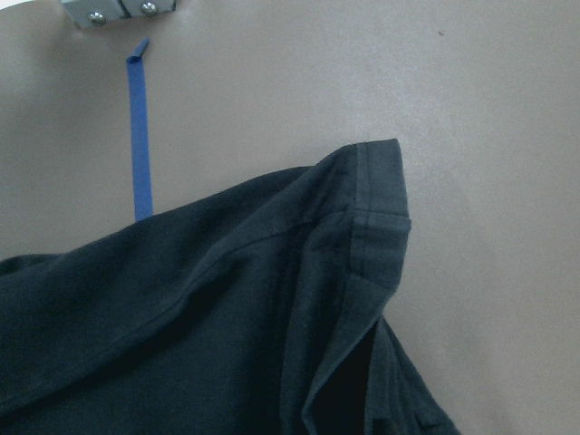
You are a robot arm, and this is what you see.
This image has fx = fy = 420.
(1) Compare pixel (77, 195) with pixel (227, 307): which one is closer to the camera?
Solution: Looks like pixel (227, 307).
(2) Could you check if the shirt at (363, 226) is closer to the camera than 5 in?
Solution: No
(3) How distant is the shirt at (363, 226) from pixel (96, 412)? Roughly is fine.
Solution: Approximately 6 in.
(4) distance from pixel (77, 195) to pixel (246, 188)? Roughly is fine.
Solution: approx 4 in
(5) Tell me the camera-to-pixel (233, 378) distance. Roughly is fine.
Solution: 7 in, roughly.
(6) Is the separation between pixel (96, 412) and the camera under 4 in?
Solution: No
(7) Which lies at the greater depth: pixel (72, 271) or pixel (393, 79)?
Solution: Pixel (393, 79) is more distant.
